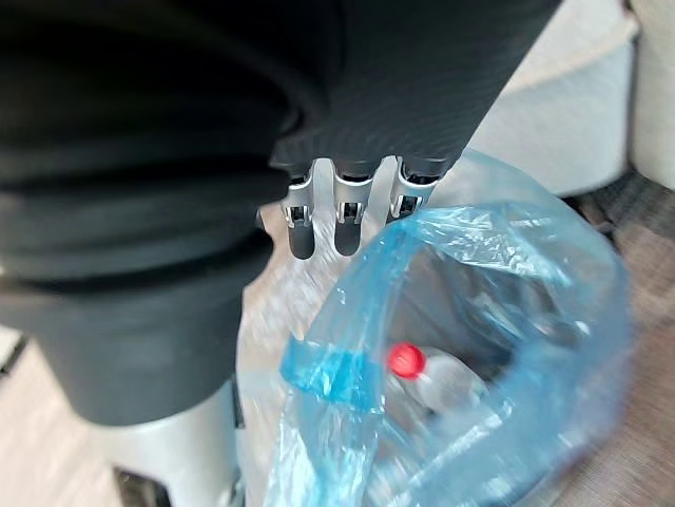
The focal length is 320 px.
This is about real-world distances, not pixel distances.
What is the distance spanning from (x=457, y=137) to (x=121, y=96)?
0.072m

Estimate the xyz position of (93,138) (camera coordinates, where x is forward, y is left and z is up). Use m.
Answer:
(0.040, 0.029, 0.016)

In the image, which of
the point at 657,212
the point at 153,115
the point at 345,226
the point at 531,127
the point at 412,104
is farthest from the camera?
the point at 657,212

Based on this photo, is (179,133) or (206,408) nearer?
(179,133)

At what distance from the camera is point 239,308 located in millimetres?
68

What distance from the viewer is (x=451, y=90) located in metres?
0.062

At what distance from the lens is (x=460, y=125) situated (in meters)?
0.075

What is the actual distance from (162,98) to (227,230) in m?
0.022

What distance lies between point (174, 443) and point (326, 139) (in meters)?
0.071

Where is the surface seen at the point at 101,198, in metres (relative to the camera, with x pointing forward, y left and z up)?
(0.043, 0.031, 0.009)

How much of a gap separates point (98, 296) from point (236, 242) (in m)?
0.023

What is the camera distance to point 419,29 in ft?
0.152

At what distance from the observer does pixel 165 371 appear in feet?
0.190

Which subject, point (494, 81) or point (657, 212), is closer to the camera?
point (494, 81)

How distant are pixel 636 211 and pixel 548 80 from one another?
26.4 centimetres

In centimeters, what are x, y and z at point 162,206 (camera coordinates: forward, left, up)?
(4.7, 2.4, 0.9)

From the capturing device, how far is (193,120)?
44mm

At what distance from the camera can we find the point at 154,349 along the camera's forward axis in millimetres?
55

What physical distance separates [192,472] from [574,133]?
12.56 inches

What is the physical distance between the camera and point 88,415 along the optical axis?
0.061 metres

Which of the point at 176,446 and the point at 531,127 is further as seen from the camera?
the point at 531,127

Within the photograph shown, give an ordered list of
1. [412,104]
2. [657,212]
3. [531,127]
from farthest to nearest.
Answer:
[657,212]
[531,127]
[412,104]

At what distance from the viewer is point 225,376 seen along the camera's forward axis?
0.230 feet
